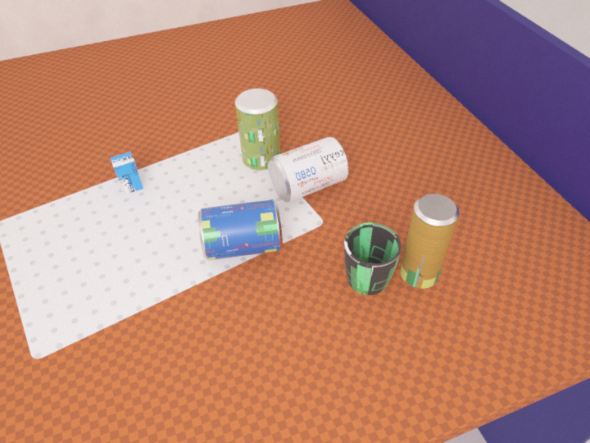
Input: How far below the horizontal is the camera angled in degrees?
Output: 47°
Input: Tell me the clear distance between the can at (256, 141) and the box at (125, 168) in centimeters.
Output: 16.9 centimetres
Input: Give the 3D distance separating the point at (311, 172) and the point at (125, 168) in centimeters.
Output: 29.0 centimetres
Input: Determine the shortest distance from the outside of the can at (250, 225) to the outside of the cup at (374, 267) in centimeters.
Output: 8.7 centimetres
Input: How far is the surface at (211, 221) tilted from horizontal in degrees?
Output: 17°
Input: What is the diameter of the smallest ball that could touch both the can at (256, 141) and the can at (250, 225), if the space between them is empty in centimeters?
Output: 12.1 centimetres
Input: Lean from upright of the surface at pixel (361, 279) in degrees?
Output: 6°
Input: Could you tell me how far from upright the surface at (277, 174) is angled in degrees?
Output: 1°
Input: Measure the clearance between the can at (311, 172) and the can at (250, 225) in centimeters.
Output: 3.4 centimetres
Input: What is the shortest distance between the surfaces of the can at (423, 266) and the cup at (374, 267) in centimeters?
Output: 0.9 centimetres
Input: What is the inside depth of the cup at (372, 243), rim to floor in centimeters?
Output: 7.1 centimetres
